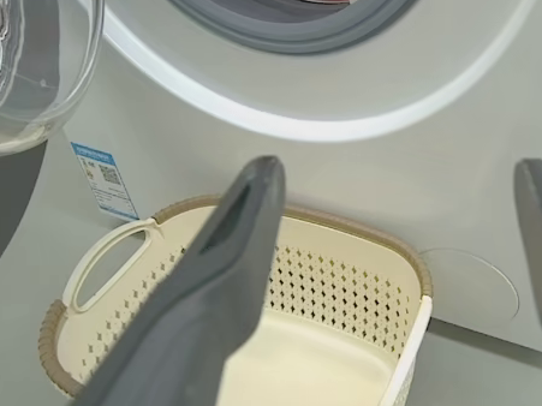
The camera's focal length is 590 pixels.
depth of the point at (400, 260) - 50.0cm
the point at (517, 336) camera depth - 53.0cm
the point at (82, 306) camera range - 50.4cm
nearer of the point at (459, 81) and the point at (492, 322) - the point at (459, 81)
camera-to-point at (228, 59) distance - 50.8cm
